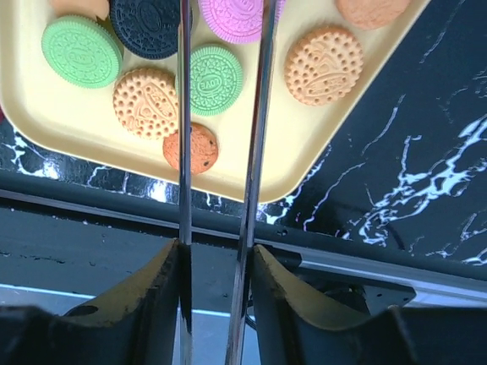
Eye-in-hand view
Give me the side offset to the pink cookie at <234, 20>, measured from the fingertips. I need it in mm. A rough figure will do.
=> Right by 10 mm.
How far off is the yellow tray at <67, 118> from the hand's fingertips in mm? A rough figure will do.
=> 157 mm.
After a 70 mm push forward along its pointing axis, is the end effector still shy of the pink cookie at <234, 20>?
=> Yes.
does the tool need to go right to center on the black cookie at <145, 24>
=> No.
find the forward offset of the black cookie at <145, 24> from the fingertips along the approach axis
I need it in mm. A rough figure will do.
=> 114 mm.
